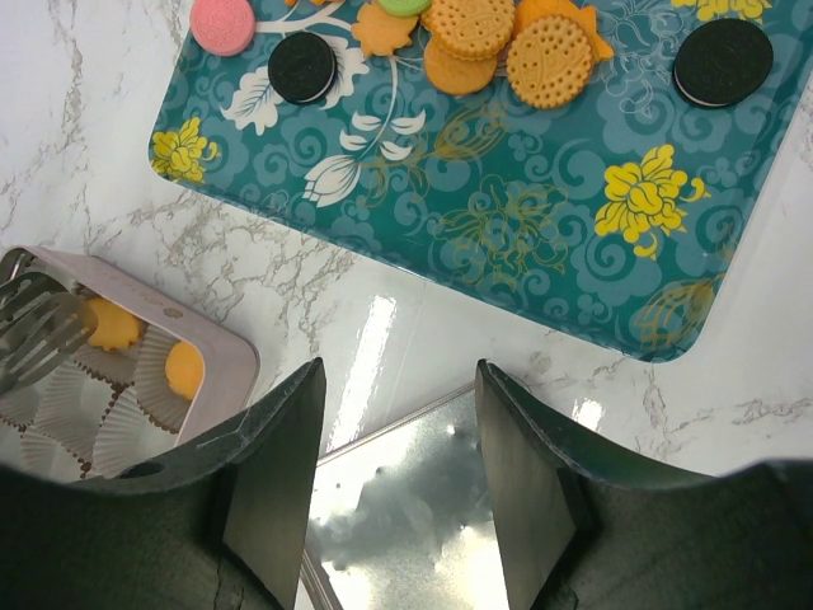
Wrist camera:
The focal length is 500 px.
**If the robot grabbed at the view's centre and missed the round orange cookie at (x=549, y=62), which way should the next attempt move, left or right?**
right

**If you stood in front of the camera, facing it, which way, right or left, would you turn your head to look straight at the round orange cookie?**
left

